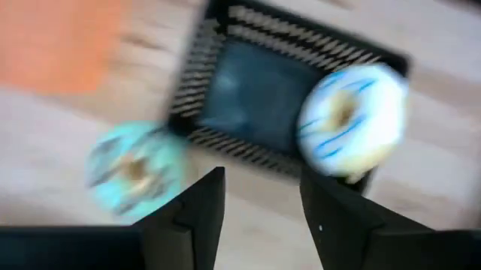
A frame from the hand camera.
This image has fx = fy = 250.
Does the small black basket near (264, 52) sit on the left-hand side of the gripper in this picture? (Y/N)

N.

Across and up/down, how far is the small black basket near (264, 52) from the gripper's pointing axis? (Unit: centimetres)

It's 1.2 cm to the right and 4.9 cm up in the gripper's frame.

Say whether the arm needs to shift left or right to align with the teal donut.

left

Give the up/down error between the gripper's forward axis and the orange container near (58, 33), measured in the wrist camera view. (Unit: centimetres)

That's 6.7 cm up, gripper frame.

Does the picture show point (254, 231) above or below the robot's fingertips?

Point (254, 231) appears below the robot's fingertips in the picture.

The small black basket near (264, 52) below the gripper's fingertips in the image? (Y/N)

N.

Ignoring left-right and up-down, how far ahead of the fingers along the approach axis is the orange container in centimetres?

Still 15.4 cm.

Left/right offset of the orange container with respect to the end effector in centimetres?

Roughly 18.3 cm to the left.

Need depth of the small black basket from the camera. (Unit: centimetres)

Approximately 22.9 cm.

